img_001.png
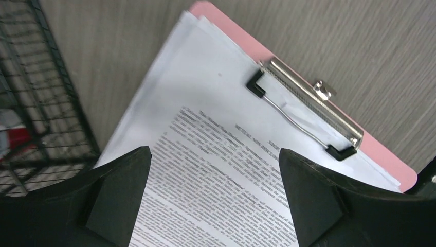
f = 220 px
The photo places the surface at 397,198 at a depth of 5.6 cm.
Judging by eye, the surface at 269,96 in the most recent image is 17.0 cm from the camera.
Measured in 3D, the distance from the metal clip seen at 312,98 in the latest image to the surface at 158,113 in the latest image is 12.3 cm.
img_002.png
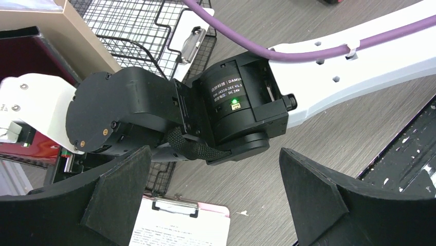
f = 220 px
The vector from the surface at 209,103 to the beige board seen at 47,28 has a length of 21.7 cm.
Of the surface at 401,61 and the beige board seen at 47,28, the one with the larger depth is the beige board seen at 47,28.
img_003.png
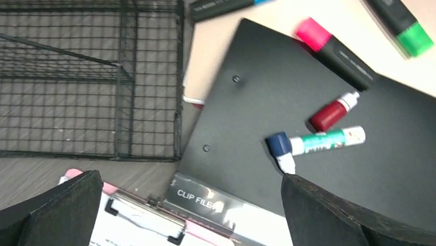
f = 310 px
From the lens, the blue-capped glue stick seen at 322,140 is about 34.7 cm away.
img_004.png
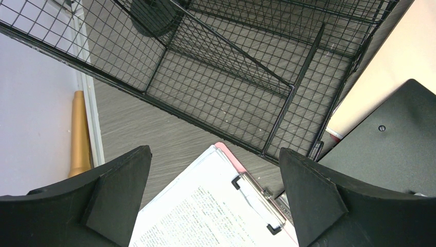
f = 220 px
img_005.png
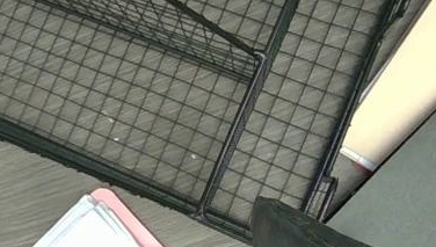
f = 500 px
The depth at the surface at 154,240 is 33.6 cm.
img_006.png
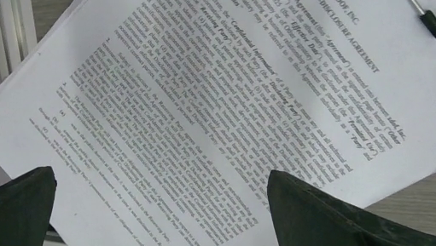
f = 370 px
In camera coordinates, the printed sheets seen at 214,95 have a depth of 23.7 cm.
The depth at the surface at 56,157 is 27.1 cm.
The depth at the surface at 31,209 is 11.5 cm.
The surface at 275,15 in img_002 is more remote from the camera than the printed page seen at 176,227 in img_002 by 13.1 cm.
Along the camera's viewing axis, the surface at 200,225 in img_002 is 42.7 cm out.
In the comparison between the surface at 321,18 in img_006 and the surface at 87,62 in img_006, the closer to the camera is the surface at 321,18 in img_006.
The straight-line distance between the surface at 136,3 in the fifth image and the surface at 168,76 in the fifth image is 6.1 cm.
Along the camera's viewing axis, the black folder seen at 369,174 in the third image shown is 36.2 cm out.
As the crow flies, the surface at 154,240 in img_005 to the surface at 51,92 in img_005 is 13.3 cm.
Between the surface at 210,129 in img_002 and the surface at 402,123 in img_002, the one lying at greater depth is the surface at 402,123 in img_002.
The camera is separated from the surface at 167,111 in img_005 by 35.2 cm.
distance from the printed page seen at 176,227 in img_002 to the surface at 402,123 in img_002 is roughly 49.7 cm
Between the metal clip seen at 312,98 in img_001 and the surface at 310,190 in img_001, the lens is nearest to the surface at 310,190 in img_001.
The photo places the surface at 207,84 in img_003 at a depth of 37.3 cm.
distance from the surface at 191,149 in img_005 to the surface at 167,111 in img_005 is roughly 3.1 cm
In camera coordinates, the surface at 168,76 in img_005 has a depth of 35.6 cm.
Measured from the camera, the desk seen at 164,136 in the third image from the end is 39.1 cm away.
